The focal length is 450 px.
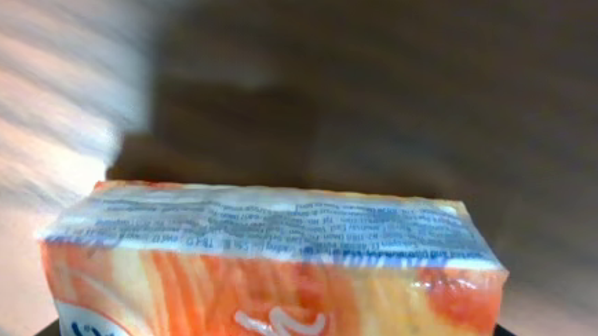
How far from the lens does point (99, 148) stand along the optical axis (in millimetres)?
91

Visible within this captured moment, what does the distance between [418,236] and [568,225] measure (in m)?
0.042

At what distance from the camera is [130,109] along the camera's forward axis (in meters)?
0.087

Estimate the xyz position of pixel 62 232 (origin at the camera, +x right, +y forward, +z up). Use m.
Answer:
(-0.034, 0.062, -0.009)

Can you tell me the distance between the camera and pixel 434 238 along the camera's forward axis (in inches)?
2.74

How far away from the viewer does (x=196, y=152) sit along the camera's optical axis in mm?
90

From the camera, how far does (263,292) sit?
0.205 ft

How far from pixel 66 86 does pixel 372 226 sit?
0.212 ft

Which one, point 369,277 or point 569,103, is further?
point 569,103

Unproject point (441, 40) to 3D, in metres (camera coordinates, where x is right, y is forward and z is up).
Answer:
(0.024, 0.079, 0.022)

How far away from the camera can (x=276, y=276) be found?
2.43 inches

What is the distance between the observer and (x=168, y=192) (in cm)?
8.0

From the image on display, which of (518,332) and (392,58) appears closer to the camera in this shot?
(392,58)

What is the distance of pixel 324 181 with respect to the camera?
9.2cm

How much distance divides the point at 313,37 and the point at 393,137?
2.4 cm

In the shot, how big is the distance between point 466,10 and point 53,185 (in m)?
0.090

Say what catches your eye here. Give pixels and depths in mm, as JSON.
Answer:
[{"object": "orange packet", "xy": [273, 274], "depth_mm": 62}]

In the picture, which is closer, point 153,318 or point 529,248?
point 153,318
